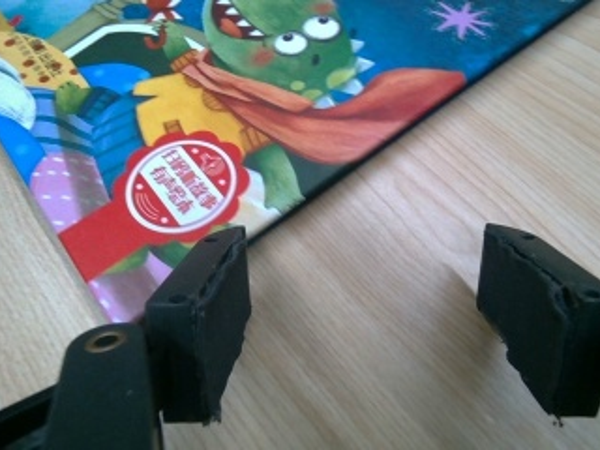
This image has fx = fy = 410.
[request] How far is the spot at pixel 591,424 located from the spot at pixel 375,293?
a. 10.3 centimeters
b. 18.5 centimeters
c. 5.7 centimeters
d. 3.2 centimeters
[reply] c.
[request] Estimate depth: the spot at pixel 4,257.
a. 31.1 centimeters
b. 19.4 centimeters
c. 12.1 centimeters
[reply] c.
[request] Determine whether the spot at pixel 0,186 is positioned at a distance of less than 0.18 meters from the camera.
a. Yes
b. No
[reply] a.
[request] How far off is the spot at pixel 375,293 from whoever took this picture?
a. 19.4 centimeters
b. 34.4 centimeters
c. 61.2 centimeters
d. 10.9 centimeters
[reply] d.
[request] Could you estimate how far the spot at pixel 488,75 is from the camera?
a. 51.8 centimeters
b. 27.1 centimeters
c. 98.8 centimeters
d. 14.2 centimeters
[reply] d.
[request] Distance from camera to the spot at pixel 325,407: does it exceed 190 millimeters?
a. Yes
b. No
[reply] b.
